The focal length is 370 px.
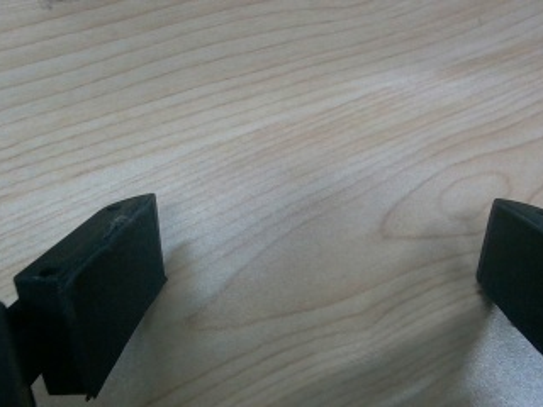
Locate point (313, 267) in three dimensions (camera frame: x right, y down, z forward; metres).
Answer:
(0.012, 0.018, 0.101)

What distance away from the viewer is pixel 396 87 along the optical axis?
5.04 inches

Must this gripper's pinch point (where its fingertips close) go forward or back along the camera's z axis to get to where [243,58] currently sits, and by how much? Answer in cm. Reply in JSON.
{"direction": "forward", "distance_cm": 2.3}

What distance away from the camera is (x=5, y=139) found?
12.4 centimetres

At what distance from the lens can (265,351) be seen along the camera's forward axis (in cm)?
9.2

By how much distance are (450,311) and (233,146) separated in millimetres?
79

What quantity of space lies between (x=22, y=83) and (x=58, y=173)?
0.142 ft

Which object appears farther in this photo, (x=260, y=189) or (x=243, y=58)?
(x=243, y=58)

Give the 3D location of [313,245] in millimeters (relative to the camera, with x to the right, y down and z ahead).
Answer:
(12, 12, 104)

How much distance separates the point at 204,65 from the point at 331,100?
48 millimetres

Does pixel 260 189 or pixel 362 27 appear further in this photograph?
pixel 362 27

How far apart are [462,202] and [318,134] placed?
0.05 m

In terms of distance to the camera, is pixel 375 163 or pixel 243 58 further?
pixel 243 58

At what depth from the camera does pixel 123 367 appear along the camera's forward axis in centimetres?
9.2

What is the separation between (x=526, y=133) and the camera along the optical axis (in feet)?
0.39

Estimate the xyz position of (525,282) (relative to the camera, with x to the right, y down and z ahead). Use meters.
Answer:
(0.053, 0.016, 0.074)

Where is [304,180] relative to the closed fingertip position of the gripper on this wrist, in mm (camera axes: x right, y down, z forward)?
(-4, -15, 0)

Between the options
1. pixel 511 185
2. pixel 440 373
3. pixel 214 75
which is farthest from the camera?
pixel 214 75

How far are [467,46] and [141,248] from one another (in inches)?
5.31

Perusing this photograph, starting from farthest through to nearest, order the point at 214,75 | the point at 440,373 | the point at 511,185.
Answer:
the point at 214,75 > the point at 511,185 > the point at 440,373

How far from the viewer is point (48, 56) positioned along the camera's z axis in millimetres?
140

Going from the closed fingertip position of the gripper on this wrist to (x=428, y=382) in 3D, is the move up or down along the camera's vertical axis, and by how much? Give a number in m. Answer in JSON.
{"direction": "down", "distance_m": 0.036}

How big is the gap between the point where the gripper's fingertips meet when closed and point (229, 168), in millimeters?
33

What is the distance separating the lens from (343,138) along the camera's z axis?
0.391 feet

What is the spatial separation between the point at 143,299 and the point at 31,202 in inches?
2.27

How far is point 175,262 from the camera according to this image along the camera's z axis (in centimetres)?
10.3

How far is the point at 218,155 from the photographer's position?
11.8cm
